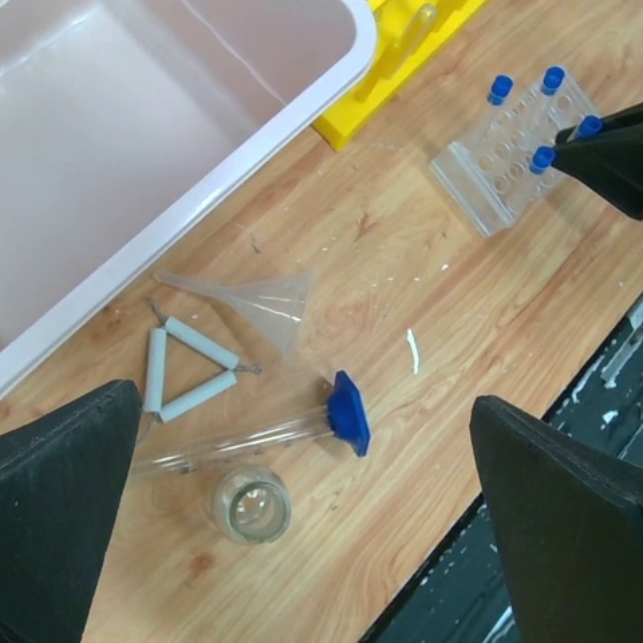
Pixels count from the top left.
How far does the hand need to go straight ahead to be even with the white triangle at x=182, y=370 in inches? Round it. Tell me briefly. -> Close to 6 in.
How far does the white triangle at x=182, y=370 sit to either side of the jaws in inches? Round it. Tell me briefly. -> 3 in left.
